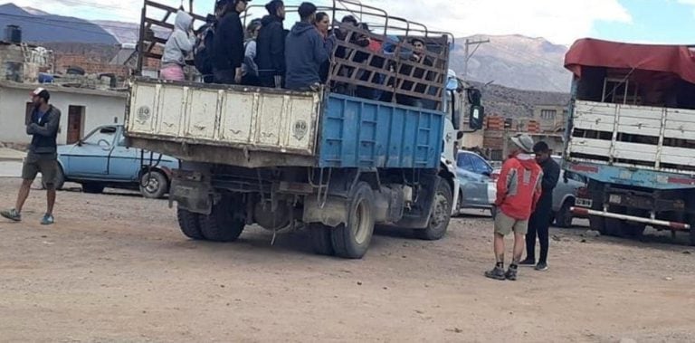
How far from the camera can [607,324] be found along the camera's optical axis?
29.0ft

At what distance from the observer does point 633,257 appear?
576 inches

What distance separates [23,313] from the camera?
7.36 m

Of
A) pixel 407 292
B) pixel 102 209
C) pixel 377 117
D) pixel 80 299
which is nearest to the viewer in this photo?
pixel 80 299

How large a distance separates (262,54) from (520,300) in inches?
160

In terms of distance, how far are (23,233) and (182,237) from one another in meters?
1.99

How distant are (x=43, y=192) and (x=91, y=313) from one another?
1136cm

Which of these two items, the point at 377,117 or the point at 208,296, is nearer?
the point at 208,296

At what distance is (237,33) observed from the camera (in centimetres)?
1106

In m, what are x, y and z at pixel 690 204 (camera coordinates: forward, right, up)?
(15.86, 5.56, -0.53)

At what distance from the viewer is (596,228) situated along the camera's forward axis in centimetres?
1748

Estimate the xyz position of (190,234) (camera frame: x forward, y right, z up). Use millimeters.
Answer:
(12297, -1972, -795)

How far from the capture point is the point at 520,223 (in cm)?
1116

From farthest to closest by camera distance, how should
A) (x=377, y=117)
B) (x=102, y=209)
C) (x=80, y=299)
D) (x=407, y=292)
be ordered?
1. (x=102, y=209)
2. (x=377, y=117)
3. (x=407, y=292)
4. (x=80, y=299)

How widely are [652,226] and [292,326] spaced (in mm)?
10216

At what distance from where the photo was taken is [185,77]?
11781mm

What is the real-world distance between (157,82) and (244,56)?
1.14 metres

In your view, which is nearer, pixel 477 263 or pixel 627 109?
pixel 477 263

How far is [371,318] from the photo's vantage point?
8250 mm

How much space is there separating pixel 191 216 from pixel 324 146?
266cm

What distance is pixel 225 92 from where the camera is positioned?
10.4 metres

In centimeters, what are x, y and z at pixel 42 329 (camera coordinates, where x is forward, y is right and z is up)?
(688, -215, -111)

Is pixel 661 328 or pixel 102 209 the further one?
pixel 102 209
